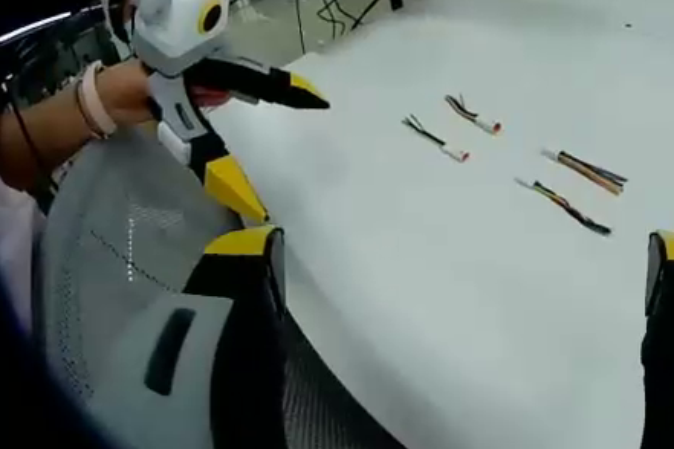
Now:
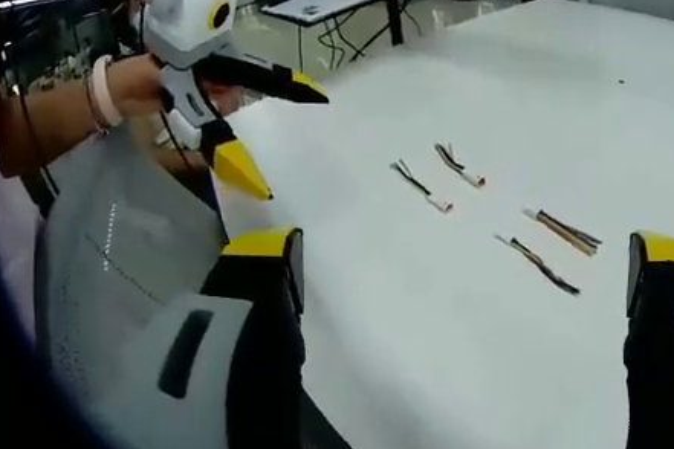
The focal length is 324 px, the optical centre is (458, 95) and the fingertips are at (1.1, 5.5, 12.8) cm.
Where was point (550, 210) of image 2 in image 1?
[570, 151]
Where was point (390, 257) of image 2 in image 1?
[406, 212]
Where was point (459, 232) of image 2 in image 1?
[476, 179]
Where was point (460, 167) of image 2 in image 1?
[473, 115]
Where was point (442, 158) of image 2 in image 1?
[453, 108]
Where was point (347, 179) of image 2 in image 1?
[356, 141]
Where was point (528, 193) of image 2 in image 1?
[545, 135]
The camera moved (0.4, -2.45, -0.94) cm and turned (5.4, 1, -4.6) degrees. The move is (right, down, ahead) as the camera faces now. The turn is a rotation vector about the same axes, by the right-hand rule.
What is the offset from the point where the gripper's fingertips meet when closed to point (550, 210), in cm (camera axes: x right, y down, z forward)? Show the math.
Same point in image 1: (570, 151)
Lens distortion: too large to triangulate
Depth ≈ 28.6 cm
Right of the camera ≈ 8.7 cm
Down from the camera ≈ 11.0 cm
Offset = (right, down, depth) - fingertips = (8.7, 11.0, 28.6) - (1.1, 5.5, 12.8) = (7.6, 5.5, 15.8) cm
Between the fingers? no
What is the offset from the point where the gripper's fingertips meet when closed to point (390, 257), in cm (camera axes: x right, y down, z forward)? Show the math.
Same point in image 1: (406, 212)
Lens distortion: too large to triangulate
Depth ≈ 25.0 cm
Right of the camera ≈ -5.9 cm
Down from the camera ≈ 14.0 cm
Offset = (right, down, depth) - fingertips = (-5.9, 14.0, 25.0) - (1.1, 5.5, 12.8) = (-7.0, 8.5, 12.2) cm
Between the fingers? no
